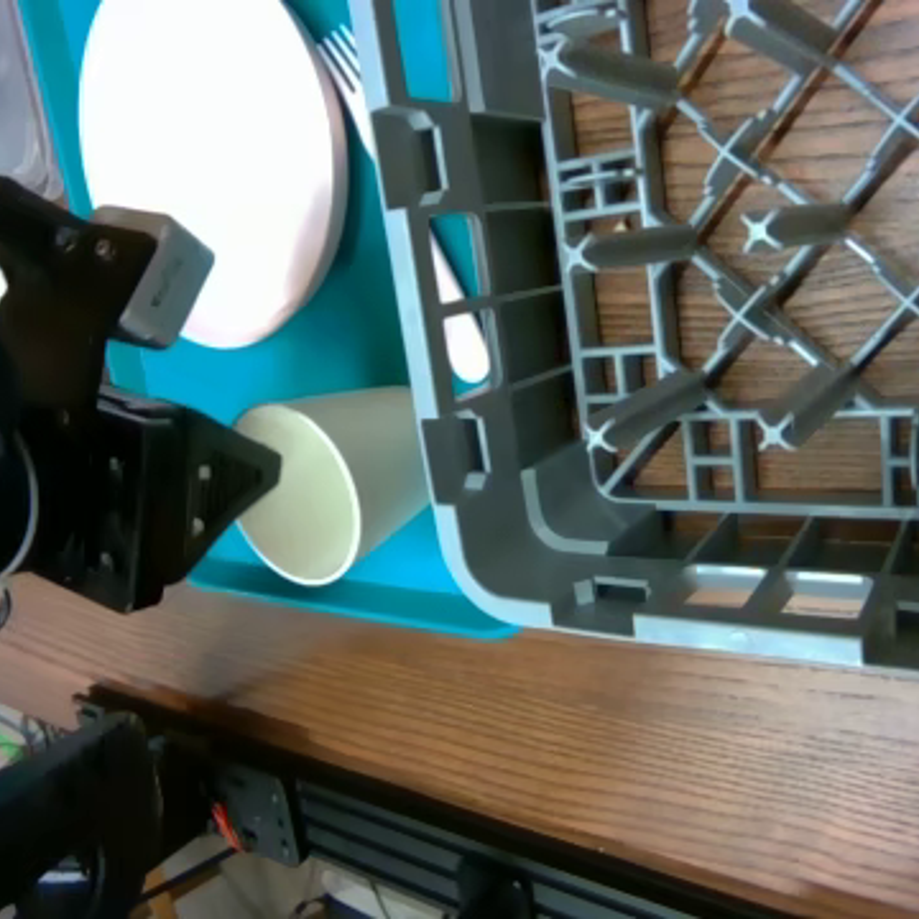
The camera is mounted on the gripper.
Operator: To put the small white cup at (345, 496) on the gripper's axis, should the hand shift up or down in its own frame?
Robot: down
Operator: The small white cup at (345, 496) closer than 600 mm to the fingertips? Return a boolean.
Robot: true
